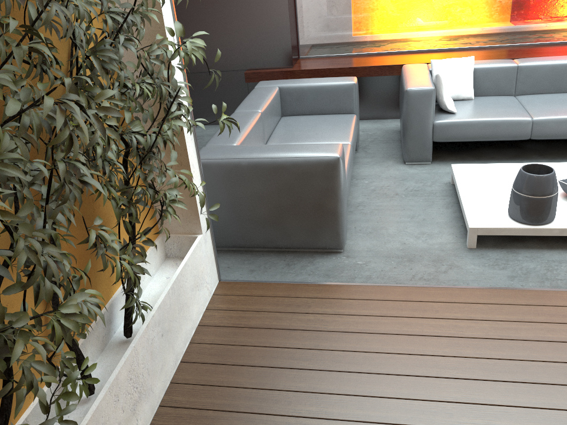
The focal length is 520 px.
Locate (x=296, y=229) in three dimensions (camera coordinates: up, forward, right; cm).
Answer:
(-10, 325, 8)

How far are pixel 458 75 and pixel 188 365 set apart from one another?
11.3 ft

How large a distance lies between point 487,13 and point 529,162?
6.56ft

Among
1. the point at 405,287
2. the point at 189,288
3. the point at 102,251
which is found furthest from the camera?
the point at 405,287

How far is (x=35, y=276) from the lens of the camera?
1295 mm

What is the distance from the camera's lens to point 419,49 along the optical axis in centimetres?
568

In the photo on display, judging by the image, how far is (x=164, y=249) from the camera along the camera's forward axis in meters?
2.91

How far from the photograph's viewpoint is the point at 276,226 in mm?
3269

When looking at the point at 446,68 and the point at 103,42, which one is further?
the point at 446,68

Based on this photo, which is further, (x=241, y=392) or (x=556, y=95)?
(x=556, y=95)

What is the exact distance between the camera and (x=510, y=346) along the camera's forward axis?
2.43 meters

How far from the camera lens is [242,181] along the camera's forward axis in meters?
3.16

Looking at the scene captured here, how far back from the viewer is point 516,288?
2.82 metres

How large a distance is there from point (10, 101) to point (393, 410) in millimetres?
1806

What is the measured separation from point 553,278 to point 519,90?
238 cm

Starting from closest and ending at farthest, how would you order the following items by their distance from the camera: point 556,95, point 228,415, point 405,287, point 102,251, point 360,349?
point 102,251
point 228,415
point 360,349
point 405,287
point 556,95

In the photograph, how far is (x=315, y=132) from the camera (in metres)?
4.23

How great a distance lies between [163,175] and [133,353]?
743 mm

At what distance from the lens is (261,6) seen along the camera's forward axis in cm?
529

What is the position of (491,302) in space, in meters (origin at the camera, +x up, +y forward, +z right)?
(-0.47, 2.73, 1.09)

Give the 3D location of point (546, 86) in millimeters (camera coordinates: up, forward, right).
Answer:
(1110, 4613, 2319)

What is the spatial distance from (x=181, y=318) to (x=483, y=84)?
11.7 feet
